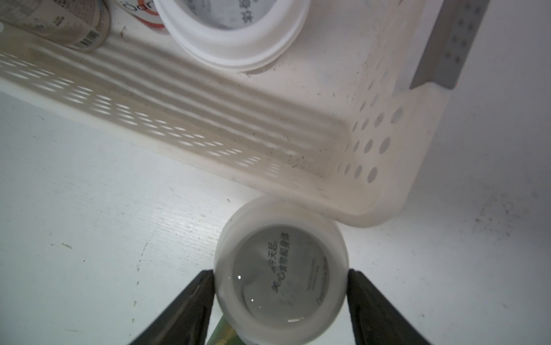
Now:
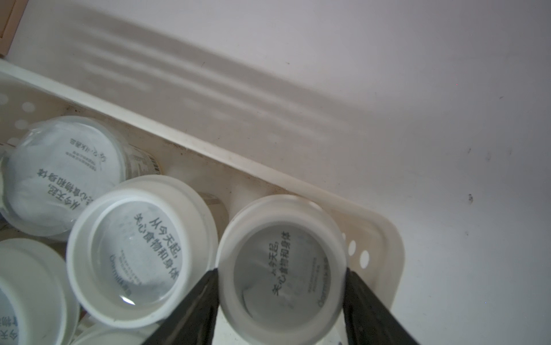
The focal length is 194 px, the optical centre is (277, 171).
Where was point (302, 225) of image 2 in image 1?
moved
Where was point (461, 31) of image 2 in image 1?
out of view
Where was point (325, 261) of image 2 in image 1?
moved
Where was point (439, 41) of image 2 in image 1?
out of view
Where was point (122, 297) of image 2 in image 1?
out of view
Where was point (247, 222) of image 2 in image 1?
moved
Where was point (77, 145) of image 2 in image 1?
out of view
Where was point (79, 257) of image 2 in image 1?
out of view
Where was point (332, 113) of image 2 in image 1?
out of view
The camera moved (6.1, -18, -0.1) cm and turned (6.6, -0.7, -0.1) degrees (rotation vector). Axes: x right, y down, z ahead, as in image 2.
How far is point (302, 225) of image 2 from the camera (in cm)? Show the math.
In image 1: it moved, so can't triangulate
Depth by eye ≈ 9.1 cm
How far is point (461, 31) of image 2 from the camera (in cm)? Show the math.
In image 1: out of view, so can't triangulate
Depth by eye ≈ 17.5 cm
